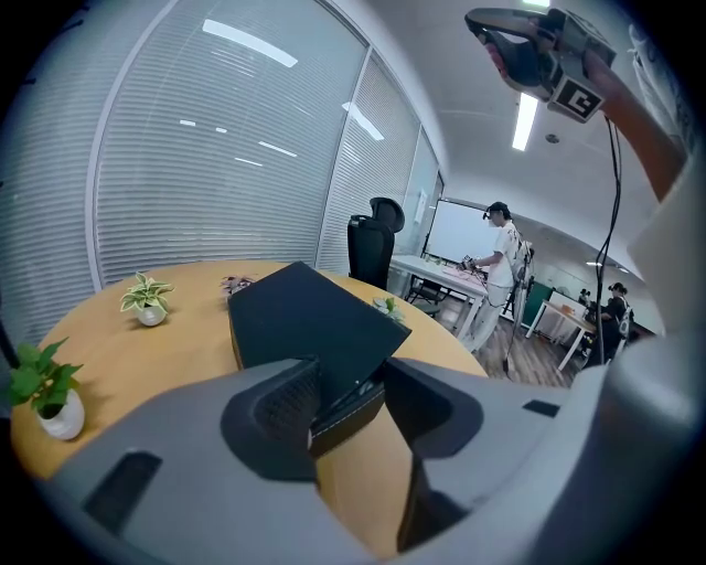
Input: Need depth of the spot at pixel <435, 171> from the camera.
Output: 2.15 m
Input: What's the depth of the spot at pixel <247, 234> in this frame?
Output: 0.65 m
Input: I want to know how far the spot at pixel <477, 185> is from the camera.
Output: 2.64 m
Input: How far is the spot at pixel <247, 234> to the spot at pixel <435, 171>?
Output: 2.76 m
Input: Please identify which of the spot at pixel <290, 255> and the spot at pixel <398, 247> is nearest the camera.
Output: the spot at pixel <290, 255>
